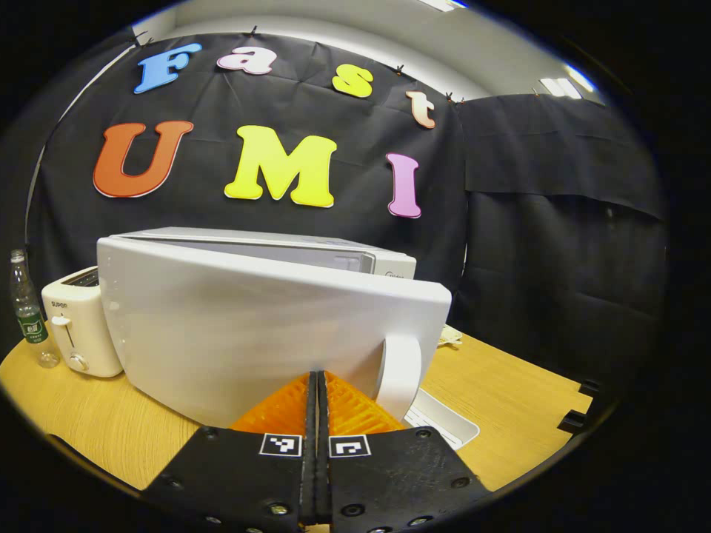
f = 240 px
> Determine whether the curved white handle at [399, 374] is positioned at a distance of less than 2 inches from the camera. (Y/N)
N
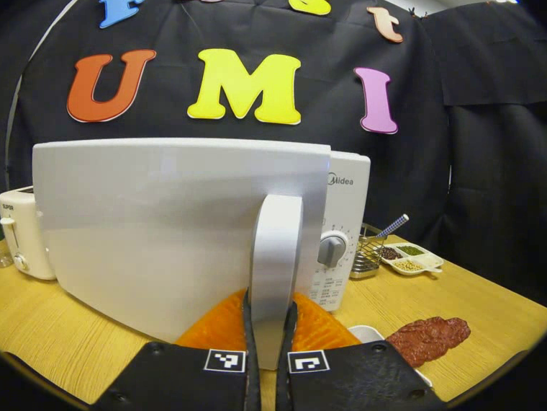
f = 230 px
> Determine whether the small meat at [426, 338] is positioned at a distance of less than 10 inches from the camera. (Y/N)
Y
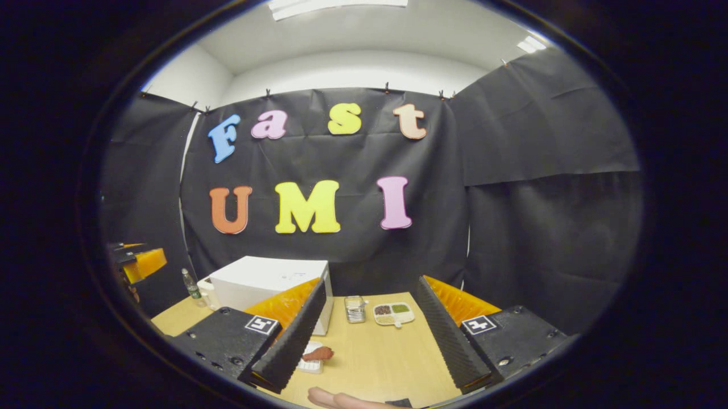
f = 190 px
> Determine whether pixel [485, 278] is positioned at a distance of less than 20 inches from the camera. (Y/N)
N
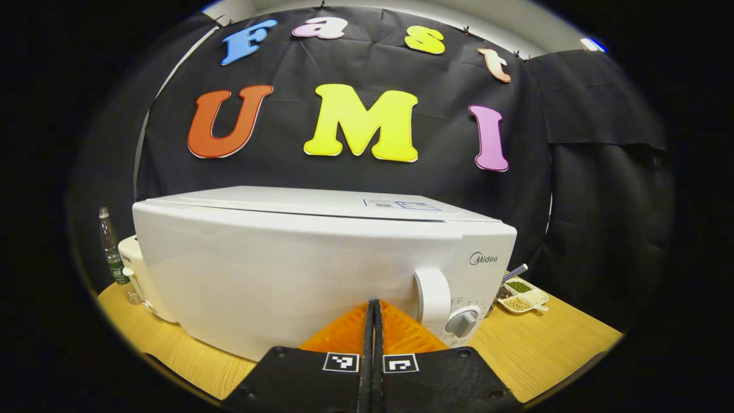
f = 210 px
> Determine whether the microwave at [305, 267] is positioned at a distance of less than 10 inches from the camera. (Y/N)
Y
